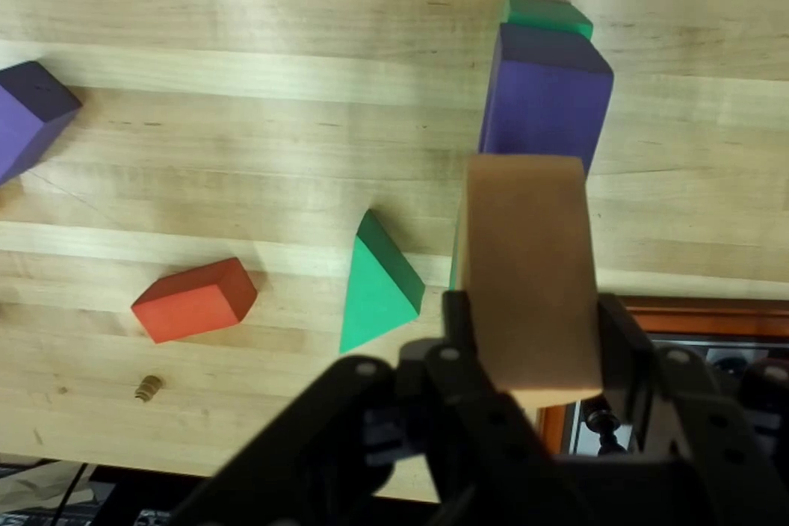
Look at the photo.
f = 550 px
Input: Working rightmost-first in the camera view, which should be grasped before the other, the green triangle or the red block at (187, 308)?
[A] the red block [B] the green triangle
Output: [B]
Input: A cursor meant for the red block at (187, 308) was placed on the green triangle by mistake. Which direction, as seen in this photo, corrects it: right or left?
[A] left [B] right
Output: [A]
